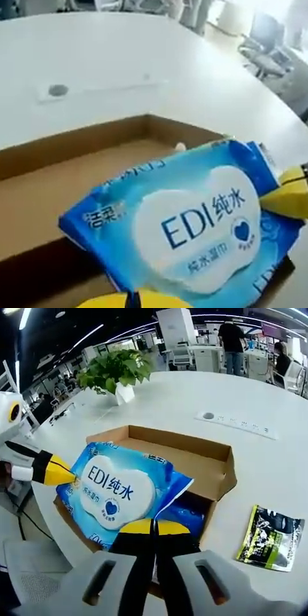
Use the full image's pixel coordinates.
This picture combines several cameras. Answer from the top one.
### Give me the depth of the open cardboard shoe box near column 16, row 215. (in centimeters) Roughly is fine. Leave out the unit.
20

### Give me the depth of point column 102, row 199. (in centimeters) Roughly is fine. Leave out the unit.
13

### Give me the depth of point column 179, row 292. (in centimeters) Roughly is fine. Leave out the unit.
12

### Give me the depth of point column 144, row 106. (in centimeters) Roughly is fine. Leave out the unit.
48

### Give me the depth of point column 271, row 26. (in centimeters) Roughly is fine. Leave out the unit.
241

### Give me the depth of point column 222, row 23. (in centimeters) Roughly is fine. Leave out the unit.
412

